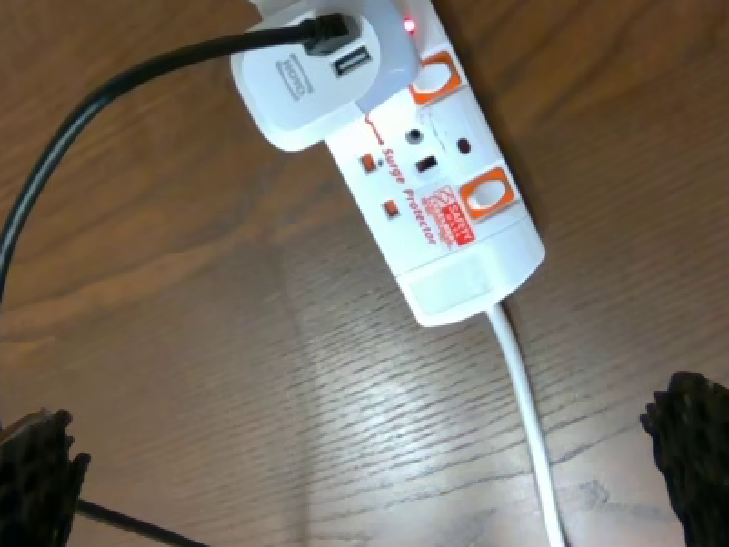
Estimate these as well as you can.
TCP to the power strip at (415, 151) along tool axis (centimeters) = 16.9
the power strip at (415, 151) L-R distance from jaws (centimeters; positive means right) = +3.1
